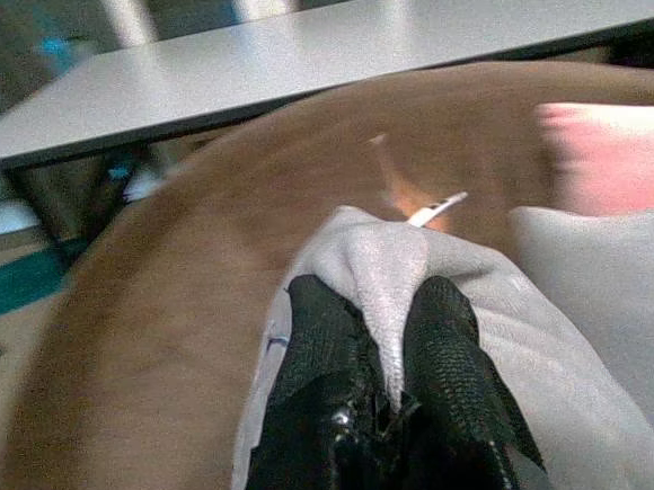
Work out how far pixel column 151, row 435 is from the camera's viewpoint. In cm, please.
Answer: 33.3 cm
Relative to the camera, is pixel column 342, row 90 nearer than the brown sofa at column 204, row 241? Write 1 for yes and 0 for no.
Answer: 0
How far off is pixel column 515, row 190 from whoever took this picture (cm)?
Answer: 47.7 cm
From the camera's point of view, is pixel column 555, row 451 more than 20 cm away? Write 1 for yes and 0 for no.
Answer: 0
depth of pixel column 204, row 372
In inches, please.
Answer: 14.8 in
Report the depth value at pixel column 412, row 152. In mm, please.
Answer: 475 mm
